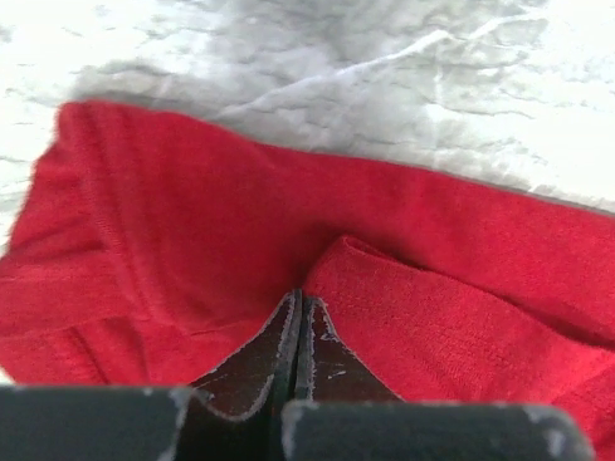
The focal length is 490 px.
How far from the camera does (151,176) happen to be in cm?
13.5

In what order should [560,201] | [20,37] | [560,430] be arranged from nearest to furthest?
[560,430]
[20,37]
[560,201]

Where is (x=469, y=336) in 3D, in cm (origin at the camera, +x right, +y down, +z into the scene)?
(5.6, 3.6, 16.6)

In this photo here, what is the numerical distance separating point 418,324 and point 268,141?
0.251ft

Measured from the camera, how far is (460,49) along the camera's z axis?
5.37 inches

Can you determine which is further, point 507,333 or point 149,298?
point 507,333

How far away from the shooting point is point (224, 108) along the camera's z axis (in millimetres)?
139

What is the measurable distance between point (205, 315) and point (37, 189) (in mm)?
60

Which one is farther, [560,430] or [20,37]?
[20,37]

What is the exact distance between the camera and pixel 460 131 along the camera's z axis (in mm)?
147

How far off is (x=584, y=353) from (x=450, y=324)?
0.054m

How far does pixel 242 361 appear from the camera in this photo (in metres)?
0.092

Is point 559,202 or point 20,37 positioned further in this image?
point 559,202

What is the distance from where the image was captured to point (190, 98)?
137 millimetres

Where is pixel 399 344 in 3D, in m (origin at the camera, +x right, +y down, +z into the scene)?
(0.031, 0.039, 0.164)

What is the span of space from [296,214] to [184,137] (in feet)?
0.123

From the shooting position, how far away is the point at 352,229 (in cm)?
15.0

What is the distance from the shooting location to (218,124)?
0.461 ft

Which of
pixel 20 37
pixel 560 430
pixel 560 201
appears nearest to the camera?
pixel 560 430

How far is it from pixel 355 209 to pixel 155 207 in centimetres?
5.7

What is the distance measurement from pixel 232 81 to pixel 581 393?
0.175 meters

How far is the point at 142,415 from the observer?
33 mm

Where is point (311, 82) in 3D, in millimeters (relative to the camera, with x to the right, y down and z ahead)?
(1, -41, 137)
